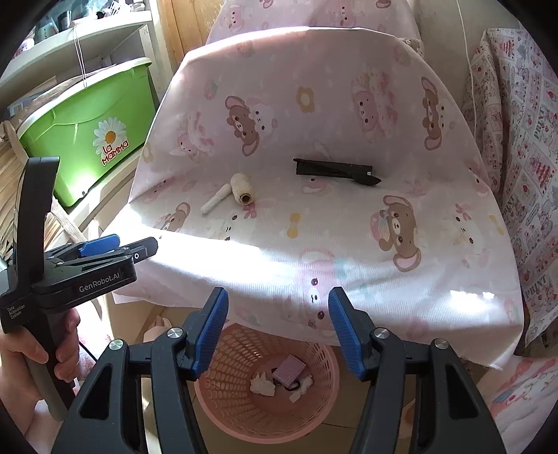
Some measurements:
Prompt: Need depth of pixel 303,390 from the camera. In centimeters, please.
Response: 41.8

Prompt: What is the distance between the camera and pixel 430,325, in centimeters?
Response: 12.3

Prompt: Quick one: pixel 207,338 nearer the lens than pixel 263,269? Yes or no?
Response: Yes

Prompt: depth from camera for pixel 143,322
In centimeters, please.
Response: 54.8

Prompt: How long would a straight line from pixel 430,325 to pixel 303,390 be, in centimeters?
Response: 42.8

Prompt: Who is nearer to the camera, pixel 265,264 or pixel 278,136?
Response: pixel 265,264

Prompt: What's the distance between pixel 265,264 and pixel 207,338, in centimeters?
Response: 11.2

